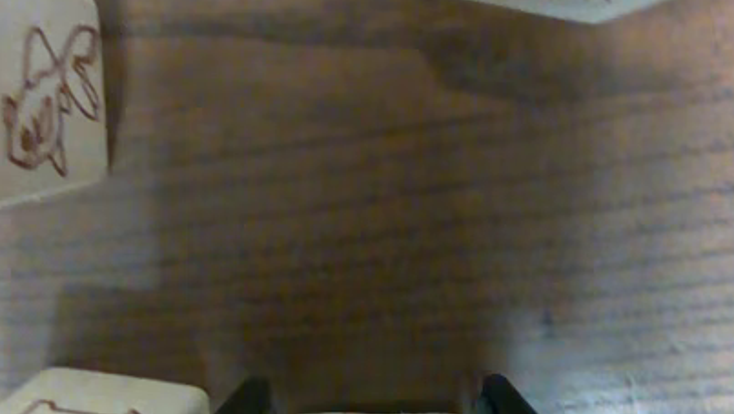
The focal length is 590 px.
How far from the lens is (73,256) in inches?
3.86

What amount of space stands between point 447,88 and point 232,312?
5.1 centimetres

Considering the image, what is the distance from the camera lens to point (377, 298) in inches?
3.86

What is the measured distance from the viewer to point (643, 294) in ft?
0.317

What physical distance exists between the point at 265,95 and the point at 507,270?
4.8cm

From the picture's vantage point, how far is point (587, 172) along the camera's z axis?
0.094m

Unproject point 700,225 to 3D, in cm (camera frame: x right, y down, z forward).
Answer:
(5.3, 0.3, 9.5)

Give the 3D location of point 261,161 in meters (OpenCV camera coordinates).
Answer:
(-0.017, -0.007, 0.095)

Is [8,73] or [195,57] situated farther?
[195,57]

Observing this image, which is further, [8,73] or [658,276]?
[658,276]

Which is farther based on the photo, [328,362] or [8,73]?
[328,362]

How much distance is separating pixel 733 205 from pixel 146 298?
0.097 meters

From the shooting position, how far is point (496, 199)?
9.5 centimetres

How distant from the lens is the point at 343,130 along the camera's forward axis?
9.4 centimetres

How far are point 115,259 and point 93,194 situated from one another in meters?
0.011

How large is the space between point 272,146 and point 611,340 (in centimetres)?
6.4

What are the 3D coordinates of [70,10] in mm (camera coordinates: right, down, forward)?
(-42, -28, 83)

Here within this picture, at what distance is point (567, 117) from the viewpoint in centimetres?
9.2

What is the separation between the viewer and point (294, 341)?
100 mm

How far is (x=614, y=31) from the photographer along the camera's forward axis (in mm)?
90
